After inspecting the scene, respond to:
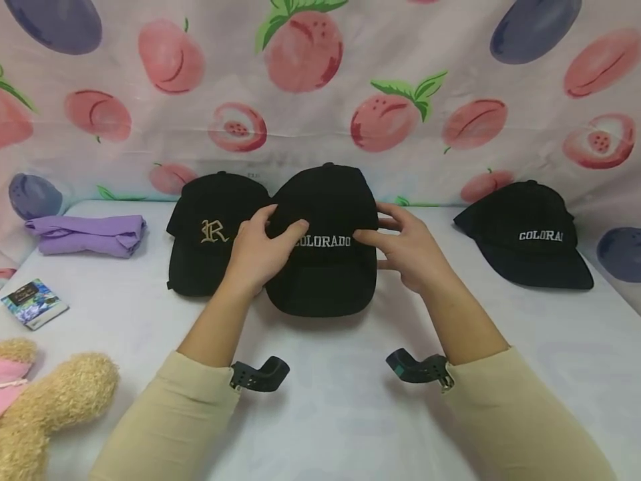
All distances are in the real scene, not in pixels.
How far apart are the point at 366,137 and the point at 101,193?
537 millimetres

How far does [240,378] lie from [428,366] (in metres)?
0.196

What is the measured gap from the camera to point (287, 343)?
44.0cm

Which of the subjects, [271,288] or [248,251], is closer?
[248,251]

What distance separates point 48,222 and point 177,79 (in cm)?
34.6

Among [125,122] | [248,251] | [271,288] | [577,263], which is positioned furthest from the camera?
[577,263]

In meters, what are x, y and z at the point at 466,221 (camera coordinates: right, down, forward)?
(0.280, -0.040, 0.657)

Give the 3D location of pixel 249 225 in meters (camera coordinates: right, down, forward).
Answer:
(-0.088, -0.021, 0.390)

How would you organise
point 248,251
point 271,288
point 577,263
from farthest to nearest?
point 577,263, point 271,288, point 248,251

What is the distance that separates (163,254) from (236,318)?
0.304 m

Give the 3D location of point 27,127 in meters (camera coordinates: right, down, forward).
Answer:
(-0.477, -0.205, 0.477)

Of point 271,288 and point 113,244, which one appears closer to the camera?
point 271,288

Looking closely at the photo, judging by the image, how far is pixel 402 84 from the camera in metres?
0.480

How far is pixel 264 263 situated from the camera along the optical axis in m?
0.348

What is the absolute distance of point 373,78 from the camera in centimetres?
47.4

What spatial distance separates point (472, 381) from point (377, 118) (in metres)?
0.420

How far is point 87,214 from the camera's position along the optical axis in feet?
1.941

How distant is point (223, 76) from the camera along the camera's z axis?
44.1 centimetres

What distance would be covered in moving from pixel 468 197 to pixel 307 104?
1.337 ft

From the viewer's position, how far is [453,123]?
1.806ft

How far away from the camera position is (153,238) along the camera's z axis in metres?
0.572

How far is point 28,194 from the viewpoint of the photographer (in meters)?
0.513

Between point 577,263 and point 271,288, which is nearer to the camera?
point 271,288
